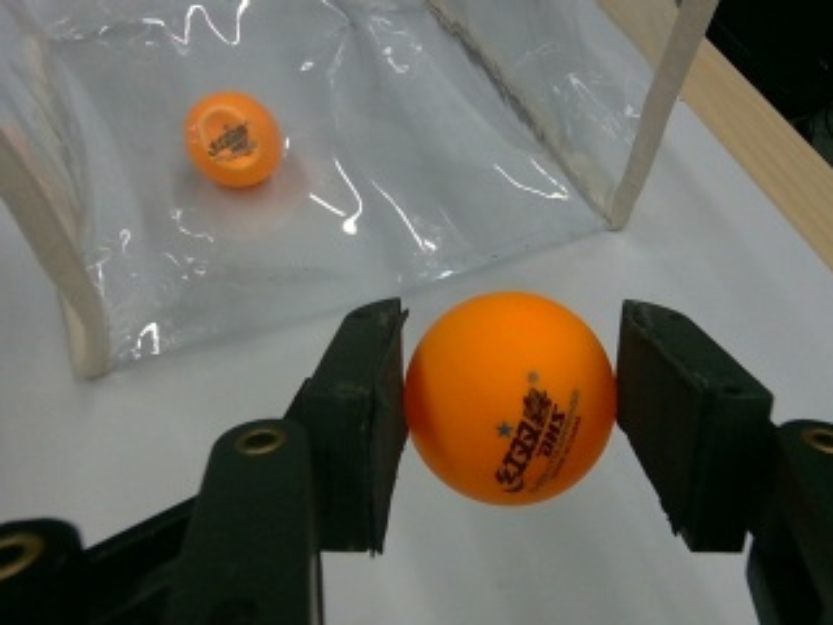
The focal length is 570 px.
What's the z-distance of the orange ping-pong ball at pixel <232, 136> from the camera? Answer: Around 238 mm.
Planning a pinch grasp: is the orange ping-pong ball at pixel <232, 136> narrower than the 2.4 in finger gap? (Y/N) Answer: Y
